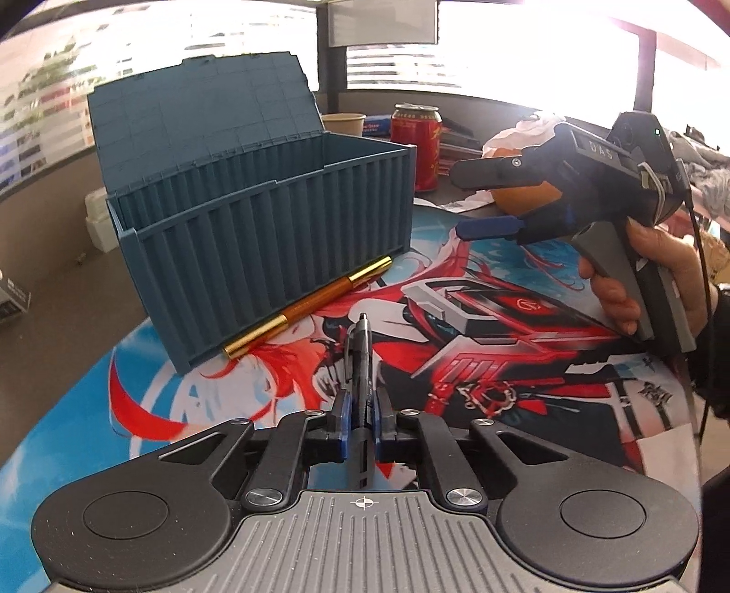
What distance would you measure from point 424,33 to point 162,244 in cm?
61.8

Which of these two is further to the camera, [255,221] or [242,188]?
[242,188]

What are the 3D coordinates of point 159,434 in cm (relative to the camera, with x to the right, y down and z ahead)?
(-11.1, 6.4, 15.0)

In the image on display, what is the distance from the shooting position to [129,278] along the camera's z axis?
273 mm

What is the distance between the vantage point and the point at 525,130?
296 millimetres

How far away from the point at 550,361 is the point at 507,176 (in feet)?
0.38

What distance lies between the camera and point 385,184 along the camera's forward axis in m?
0.23

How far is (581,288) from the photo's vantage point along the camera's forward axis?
25.7 centimetres

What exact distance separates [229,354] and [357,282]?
104 millimetres

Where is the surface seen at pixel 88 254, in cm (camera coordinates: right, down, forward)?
(-35.0, -7.7, 31.8)

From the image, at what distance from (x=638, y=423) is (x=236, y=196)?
10.36 inches

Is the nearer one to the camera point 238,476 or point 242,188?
point 238,476

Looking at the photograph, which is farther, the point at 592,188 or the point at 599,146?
the point at 592,188

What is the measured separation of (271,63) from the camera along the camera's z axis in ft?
0.81

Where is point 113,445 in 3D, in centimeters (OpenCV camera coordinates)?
(-14.0, 7.2, 14.0)

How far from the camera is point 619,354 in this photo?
0.20 m

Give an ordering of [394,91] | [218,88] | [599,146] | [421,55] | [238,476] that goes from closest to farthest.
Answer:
1. [238,476]
2. [599,146]
3. [218,88]
4. [421,55]
5. [394,91]

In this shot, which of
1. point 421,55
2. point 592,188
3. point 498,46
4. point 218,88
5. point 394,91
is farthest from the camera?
point 394,91

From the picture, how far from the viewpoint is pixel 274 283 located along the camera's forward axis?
8.13 inches

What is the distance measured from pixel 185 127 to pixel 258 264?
0.472ft

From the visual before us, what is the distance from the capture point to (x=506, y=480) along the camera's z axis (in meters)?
0.07

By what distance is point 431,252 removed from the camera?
294 millimetres

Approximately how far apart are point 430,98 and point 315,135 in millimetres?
395
